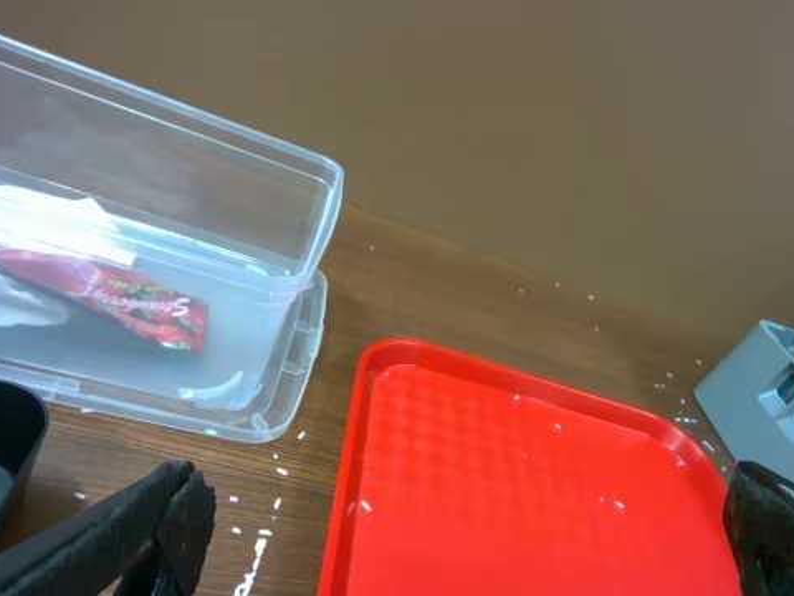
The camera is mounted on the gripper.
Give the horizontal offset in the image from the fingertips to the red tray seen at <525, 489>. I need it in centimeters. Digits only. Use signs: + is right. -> 3.7
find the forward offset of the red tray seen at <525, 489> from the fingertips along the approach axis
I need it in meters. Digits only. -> 0.187
